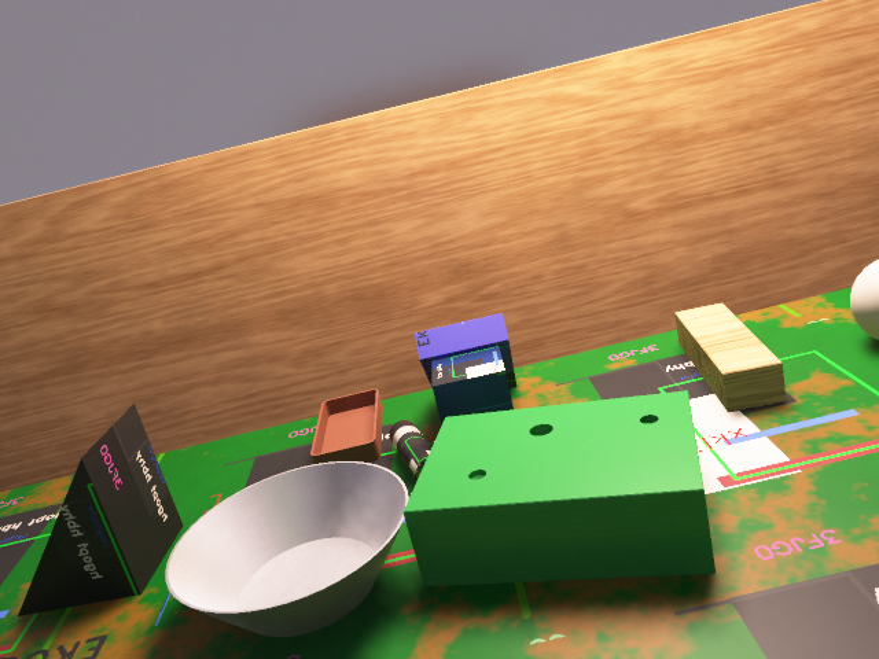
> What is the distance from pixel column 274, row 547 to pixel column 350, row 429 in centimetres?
Around 15.9 cm
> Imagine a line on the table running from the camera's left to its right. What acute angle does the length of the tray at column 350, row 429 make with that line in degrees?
Around 87°
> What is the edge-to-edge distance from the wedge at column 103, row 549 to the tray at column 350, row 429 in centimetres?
Around 9.7 cm
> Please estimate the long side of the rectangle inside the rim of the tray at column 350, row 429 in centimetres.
Around 9.5 cm
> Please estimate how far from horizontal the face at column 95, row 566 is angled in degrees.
Around 90°
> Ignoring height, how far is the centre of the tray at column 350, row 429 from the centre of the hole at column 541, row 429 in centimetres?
Around 20.1 cm
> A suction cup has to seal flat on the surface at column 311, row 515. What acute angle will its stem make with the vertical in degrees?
Around 55°
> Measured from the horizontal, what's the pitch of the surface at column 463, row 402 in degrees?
Around 90°
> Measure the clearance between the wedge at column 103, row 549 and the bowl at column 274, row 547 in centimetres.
Around 4.6 cm
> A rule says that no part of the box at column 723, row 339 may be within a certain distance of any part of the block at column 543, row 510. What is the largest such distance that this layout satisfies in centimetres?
Around 6.0 cm
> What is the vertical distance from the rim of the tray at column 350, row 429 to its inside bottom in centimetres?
Around 1.3 cm
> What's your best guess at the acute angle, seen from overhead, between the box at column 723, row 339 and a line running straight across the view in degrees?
Around 88°
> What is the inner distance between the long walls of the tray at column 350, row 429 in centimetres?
Around 4.4 cm
